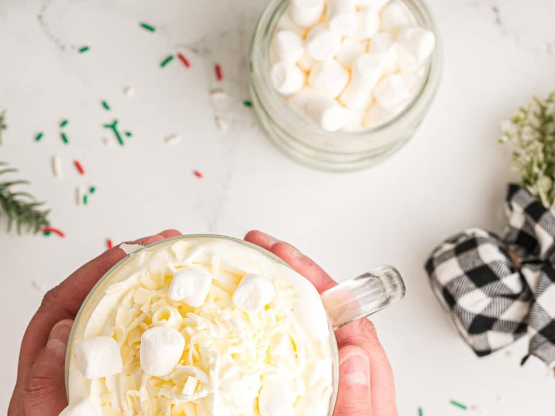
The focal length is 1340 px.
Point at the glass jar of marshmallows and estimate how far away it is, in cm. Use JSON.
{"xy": [344, 66], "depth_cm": 59.6}
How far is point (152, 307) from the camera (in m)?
0.43
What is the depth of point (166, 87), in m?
0.64
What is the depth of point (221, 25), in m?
0.65
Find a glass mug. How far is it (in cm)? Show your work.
Position in the image: (336, 312)
Opposite edges: (68, 400), (402, 283)
Size in pixels = √((402 − 68)² + (400 − 283)²) = 354 px
Actual size ≈ 12.8 cm
Distance from the camera = focal length × actual size / size in pixels = 1340 × 12.8 / 354 = 48.5 cm
